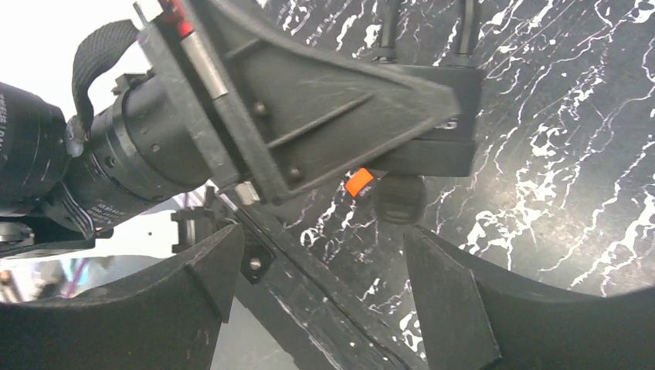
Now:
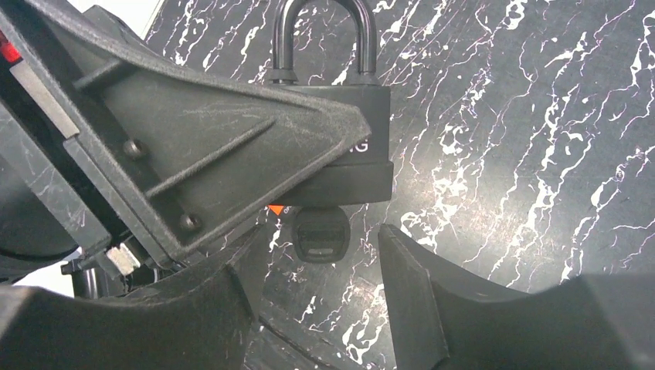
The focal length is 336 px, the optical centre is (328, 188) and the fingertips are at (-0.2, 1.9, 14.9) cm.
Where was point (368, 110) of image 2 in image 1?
[460, 92]
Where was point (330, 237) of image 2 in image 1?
[407, 203]
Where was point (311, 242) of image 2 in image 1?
[390, 204]
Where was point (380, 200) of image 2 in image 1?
[458, 181]
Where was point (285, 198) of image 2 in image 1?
[374, 163]
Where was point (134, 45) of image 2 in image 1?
[269, 25]
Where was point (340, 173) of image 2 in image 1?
[425, 147]
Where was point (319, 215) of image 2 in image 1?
[401, 181]
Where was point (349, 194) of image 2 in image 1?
[431, 167]
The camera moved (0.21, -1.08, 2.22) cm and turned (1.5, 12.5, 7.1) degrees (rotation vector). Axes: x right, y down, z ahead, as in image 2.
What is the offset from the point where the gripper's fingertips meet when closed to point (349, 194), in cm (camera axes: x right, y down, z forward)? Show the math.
In image 1: (431, 167)
Lens distortion: small
With the camera's turn undone = (431, 167) rotated by (-1.5, -12.5, -7.1) degrees = (352, 169)
Parallax in y = 169 - 194 = -25 px
Pixels from centre = 169 - 188 = -19 px
Depth = (focal length * move down - pixels from centre * move ahead) / parallax = (336 * (-1.08) - (-19) * 2.22) / (-25) = (-362.88 - (-42.18)) / (-25) = -320.7 / (-25) = 12.8 cm
Right of the camera = (x - centre x) * depth / focal length = (349 - 328) * 12.8 / 336 = 0.8 cm
Down from the camera = (y - centre y) * depth / focal length = (194 - 188) * 12.8 / 336 = 0.2 cm
From the fingertips = (right, down, depth) - fingertips = (0.8, 0.2, 12.8) - (-0.2, 1.9, 14.9) = (1.0, -1.7, -2.1) cm
Is that point where the fingertips would close? no
